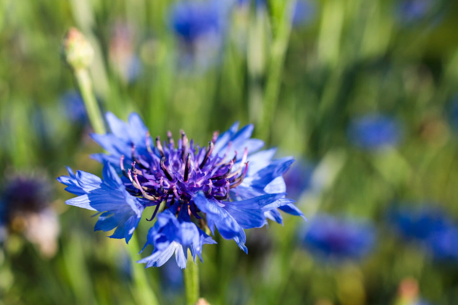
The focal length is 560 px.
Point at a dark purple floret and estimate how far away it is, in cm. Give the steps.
Position in the image: (184, 172)
Edge pixels: (122, 173), (246, 169)
Apparent size = √((246 − 122)² + (173 − 169)²) = 124 px
True size ≈ 2.2 cm
Distance from the camera = focal length × true size / apparent size = 560 × 2.2 / 124 = 9.9 cm
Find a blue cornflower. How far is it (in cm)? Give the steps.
Position in the image: (181, 188)
Edge pixels: (58, 178), (285, 192)
Apparent size = √((285 − 58)² + (192 − 178)²) = 227 px
True size ≈ 3.9 cm
Distance from the camera = focal length × true size / apparent size = 560 × 3.9 / 227 = 9.6 cm
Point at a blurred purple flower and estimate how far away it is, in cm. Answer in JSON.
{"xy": [432, 231], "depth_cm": 22.7}
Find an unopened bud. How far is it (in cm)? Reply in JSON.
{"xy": [77, 49], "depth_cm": 10.5}
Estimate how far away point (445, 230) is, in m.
0.229
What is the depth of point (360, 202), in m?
0.250
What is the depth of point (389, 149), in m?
0.232
